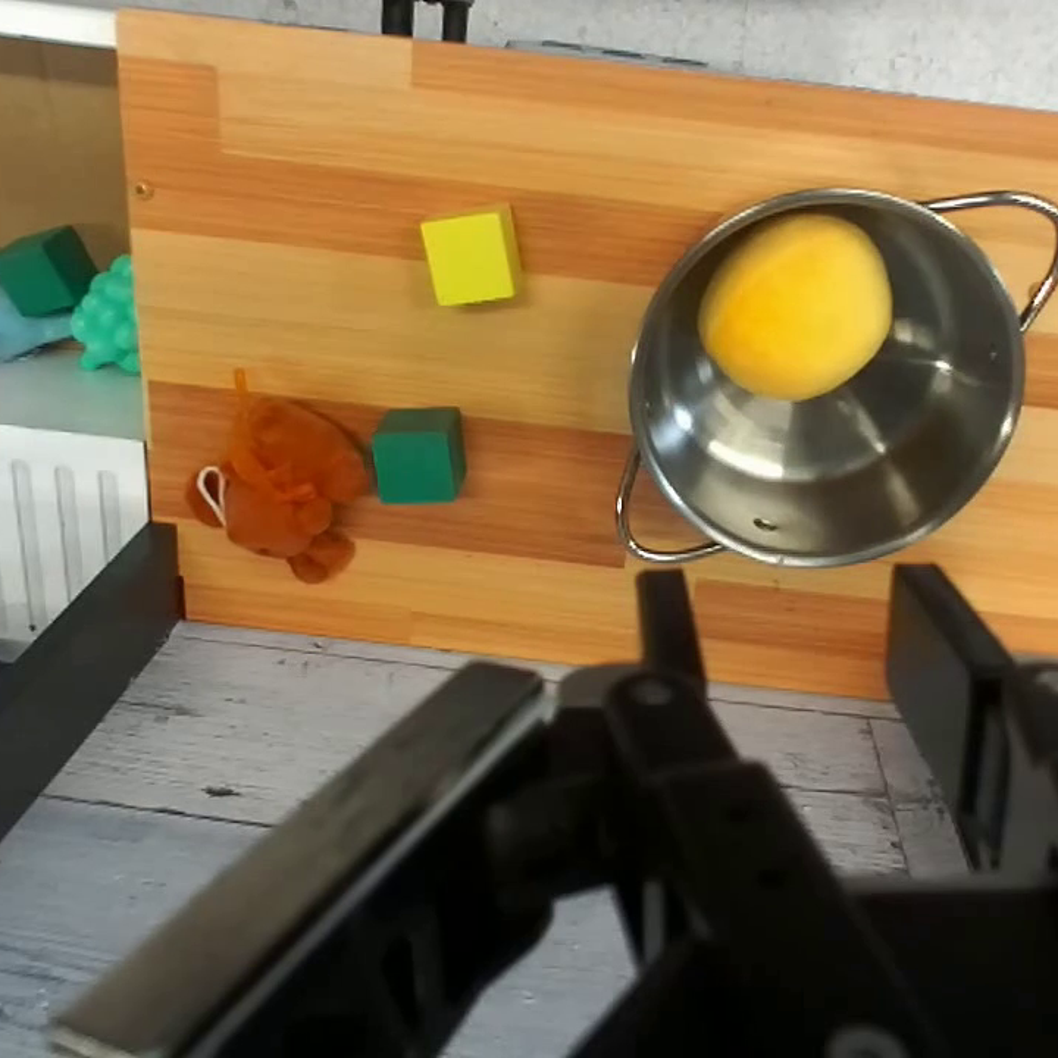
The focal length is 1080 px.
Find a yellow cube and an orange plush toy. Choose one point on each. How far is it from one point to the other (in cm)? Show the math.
Yellow cube: at (469, 240), depth ~ 37.5 cm
Orange plush toy: at (293, 472), depth ~ 41.1 cm
Gap in the image plane ~ 10.7 cm
Depth gap = 41.1 - 37.5 = 3.6 cm
Distance = sqrt(gap in the image plane**2 + depth gap**2) = sqrt(10.7**2 + 3.6**2) = 11.3 cm
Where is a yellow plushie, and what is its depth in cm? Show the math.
Location: (795, 303)
Opposite edges: (729, 377), (869, 238)
Size in pixels = sqrt((869 - 729)**2 + (377 - 238)**2) = 197 px
True size ~ 6.4 cm
Distance = focal length * true size / size in pixels = 1080 * 6.4 / 197 = 35.1 cm
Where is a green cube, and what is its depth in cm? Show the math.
Location: (418, 445)
Opposite edges: (415, 409), (421, 502)
Size in pixels = sqrt((421 - 415)**2 + (502 - 409)**2) = 93 px
True size ~ 3.7 cm
Distance = focal length * true size / size in pixels = 1080 * 3.7 / 93 = 43.0 cm
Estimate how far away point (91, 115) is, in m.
0.478
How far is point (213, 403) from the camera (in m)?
0.436
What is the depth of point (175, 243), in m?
0.410
